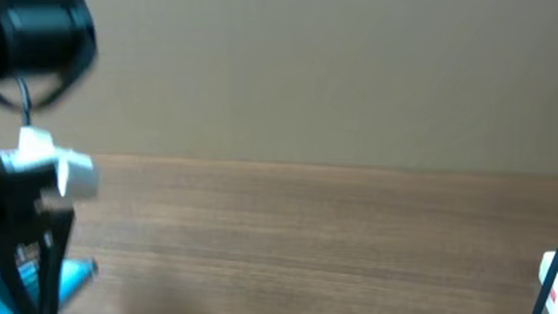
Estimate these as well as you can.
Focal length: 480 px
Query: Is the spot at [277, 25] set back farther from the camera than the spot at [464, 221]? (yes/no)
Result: yes
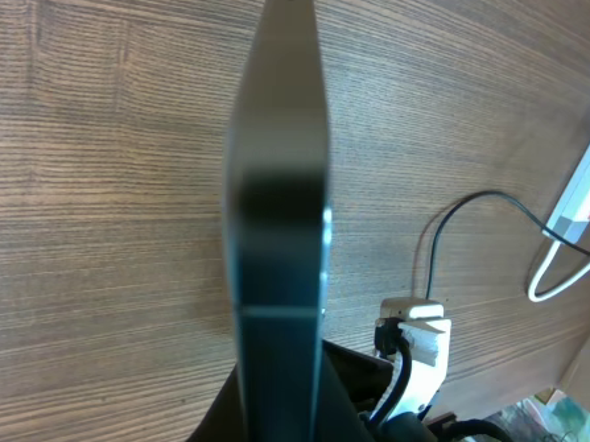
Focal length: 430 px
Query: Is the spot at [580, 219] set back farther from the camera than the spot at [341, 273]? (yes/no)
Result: yes
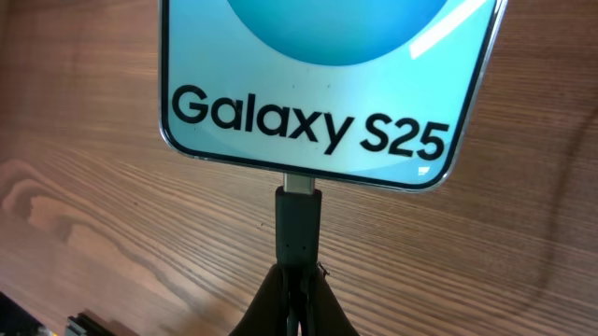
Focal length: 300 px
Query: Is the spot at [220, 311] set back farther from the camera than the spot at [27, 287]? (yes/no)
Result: no
